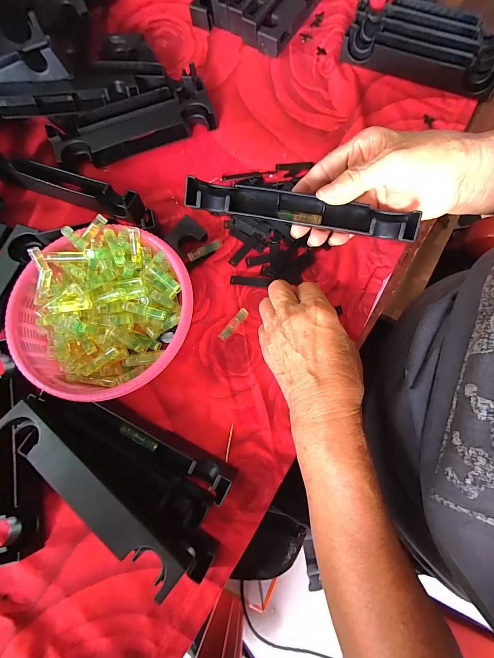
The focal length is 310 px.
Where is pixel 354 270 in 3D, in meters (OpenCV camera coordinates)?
(0.119, -0.063, 0.339)

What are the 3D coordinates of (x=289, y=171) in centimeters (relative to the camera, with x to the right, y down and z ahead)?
(5.3, -19.2, 38.5)

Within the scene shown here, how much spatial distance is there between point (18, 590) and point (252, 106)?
58.3 cm

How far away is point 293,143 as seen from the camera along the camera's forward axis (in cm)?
39.9

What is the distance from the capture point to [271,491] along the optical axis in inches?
11.08

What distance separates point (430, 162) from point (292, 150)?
21.0 centimetres

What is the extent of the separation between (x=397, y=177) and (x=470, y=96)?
11.17 inches

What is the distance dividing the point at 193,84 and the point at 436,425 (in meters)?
0.471

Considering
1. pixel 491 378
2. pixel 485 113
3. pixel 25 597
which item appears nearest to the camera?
pixel 491 378

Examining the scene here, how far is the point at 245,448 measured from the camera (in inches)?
11.76

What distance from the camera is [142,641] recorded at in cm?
25.8

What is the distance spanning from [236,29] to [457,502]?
1.982 ft

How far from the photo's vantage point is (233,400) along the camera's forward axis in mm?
313

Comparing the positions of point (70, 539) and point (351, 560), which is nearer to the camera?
point (351, 560)

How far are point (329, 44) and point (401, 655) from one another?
0.632 m

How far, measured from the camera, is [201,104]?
15.64 inches

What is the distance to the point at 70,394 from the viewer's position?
282mm

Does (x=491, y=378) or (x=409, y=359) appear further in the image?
(x=409, y=359)

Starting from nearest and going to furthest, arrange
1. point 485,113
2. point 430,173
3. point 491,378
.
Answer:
point 491,378 < point 430,173 < point 485,113

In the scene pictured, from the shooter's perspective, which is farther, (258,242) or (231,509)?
(258,242)

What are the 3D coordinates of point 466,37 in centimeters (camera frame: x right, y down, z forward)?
(27.2, -36.0, 38.3)

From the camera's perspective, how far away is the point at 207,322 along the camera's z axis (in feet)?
1.114

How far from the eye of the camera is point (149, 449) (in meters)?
0.295
